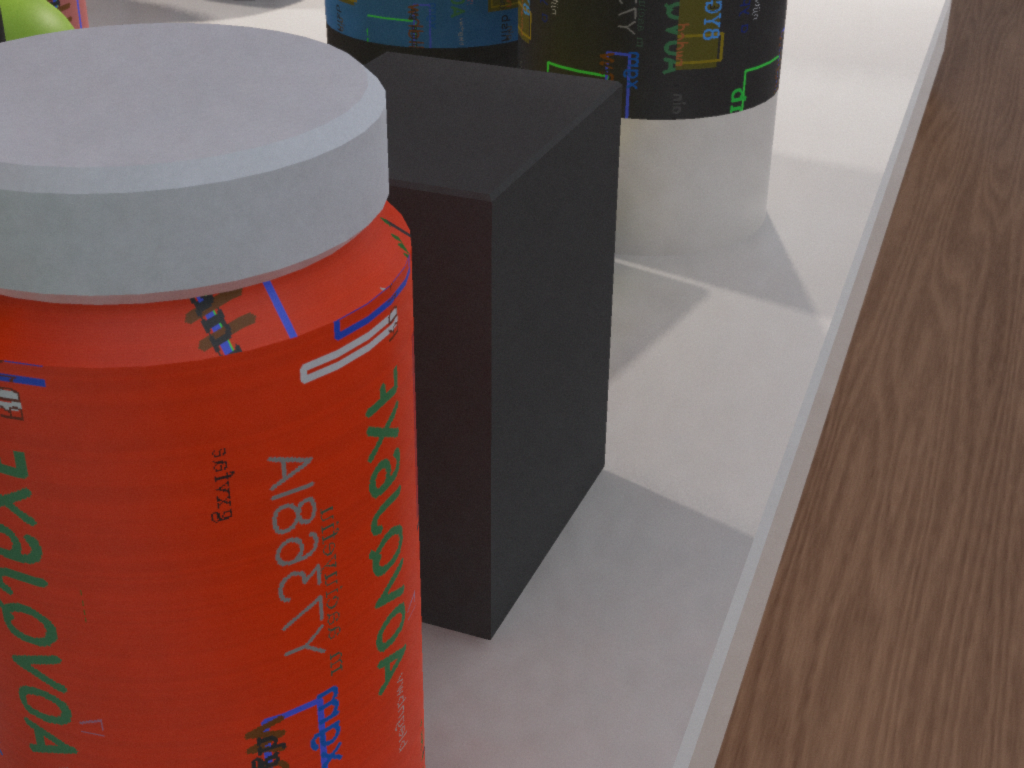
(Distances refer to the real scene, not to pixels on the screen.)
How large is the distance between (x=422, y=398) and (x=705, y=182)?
18.5 centimetres

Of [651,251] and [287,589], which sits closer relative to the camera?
[287,589]

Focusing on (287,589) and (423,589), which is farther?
(423,589)

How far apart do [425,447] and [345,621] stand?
7.2 centimetres

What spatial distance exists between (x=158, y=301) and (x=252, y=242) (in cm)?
1.2

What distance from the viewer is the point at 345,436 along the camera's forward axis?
0.166 metres

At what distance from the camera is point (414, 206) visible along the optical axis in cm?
22.6

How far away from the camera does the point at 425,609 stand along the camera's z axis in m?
0.264

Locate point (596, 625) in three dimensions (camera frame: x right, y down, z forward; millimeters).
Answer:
(15, 44, 267)

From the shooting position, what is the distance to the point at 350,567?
17.5cm

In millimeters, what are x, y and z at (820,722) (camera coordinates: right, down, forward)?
(301, 331, 1422)

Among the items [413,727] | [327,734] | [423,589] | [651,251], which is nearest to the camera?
[327,734]

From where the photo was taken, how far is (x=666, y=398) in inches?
13.41

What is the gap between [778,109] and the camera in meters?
0.526

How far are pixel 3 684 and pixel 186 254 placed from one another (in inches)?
2.55

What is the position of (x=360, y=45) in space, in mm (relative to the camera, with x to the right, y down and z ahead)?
(-48, -106, 458)

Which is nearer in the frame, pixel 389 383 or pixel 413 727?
pixel 389 383

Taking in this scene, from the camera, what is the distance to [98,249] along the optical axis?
145 millimetres

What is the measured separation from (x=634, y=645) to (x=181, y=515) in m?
0.123

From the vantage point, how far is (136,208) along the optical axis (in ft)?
0.471

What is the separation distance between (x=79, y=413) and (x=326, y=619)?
1.63 inches

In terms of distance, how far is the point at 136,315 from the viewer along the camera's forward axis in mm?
151

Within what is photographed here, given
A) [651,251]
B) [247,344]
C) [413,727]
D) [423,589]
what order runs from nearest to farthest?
1. [247,344]
2. [413,727]
3. [423,589]
4. [651,251]
